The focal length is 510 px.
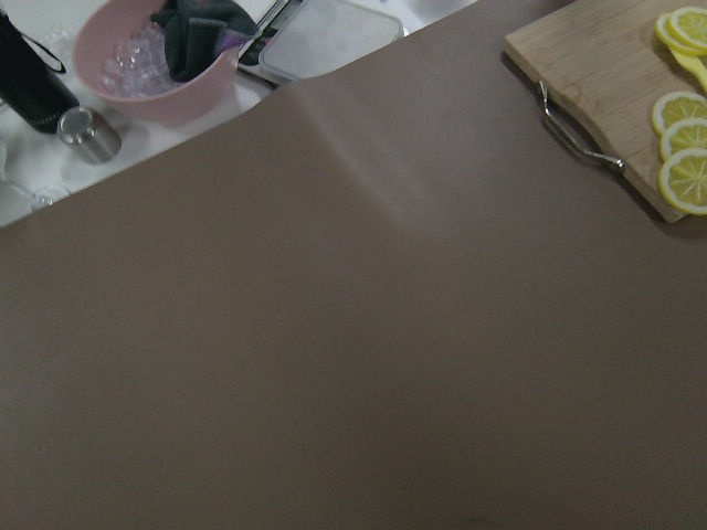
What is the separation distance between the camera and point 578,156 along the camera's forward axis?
462mm

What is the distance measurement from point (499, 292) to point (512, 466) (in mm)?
134

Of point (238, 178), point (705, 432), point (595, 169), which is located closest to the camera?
point (705, 432)

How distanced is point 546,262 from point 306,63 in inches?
15.28

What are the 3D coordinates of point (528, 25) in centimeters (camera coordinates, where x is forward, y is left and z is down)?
(50.3, -17.1, -23.8)

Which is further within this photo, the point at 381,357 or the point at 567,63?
the point at 567,63

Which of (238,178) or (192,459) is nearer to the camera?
(192,459)

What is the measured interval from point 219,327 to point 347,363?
0.115 metres

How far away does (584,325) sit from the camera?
404 mm

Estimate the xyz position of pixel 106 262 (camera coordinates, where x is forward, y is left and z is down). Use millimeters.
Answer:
(473, 228, -5)

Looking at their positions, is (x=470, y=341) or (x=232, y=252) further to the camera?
(x=232, y=252)

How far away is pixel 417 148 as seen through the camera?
0.484 m

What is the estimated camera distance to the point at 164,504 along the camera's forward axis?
1.273 feet

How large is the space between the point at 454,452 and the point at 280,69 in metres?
0.489

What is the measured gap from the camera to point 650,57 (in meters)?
0.473

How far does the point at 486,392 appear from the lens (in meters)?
0.393

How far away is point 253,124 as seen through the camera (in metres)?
0.513

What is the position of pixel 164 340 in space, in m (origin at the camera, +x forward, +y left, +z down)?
(0.438, 0.162, 0.062)

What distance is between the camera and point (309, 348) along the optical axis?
1.383 feet

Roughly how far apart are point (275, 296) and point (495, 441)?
21.0cm

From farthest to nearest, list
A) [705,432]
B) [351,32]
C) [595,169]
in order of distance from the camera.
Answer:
[351,32] → [595,169] → [705,432]

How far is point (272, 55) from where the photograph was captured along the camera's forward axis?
2.108 feet

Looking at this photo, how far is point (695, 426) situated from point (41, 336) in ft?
1.743
